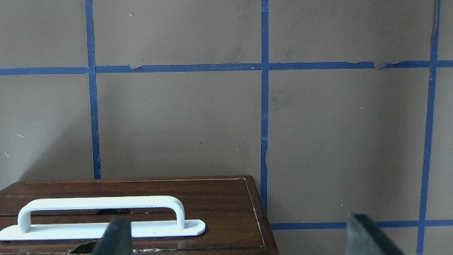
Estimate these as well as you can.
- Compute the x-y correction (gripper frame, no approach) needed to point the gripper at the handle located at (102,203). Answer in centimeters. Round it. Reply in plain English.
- Go 12 cm left and 7 cm down.
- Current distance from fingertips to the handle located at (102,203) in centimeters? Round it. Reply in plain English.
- Approximately 24 cm.
